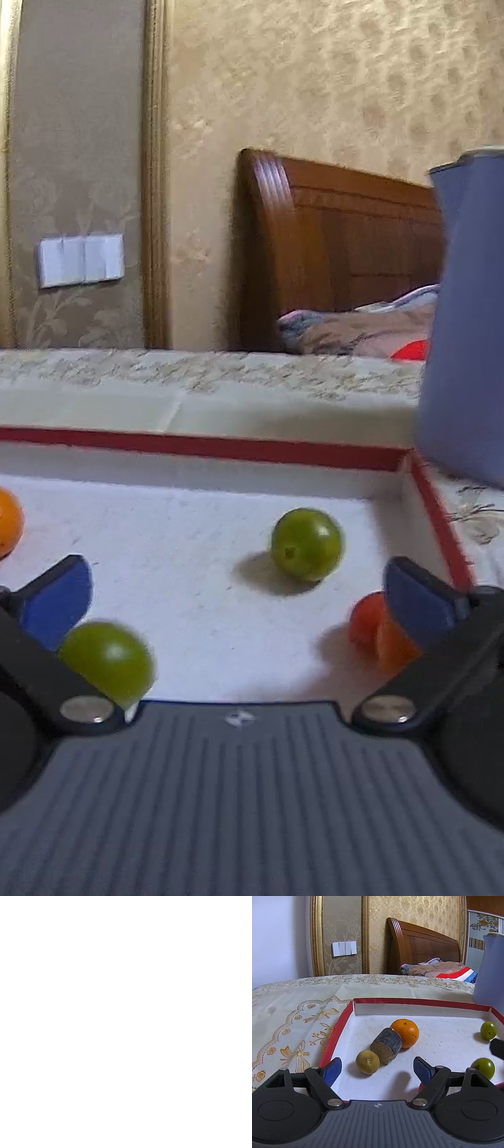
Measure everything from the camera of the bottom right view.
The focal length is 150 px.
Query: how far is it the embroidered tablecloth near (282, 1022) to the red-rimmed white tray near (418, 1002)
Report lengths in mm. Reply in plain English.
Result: It comes to 277 mm.
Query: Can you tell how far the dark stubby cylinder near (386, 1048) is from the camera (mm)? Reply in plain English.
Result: About 162 mm.
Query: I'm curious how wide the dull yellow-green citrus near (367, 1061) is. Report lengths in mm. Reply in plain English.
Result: About 28 mm across.
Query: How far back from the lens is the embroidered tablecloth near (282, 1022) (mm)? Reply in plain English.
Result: Roughly 256 mm from the viewpoint.
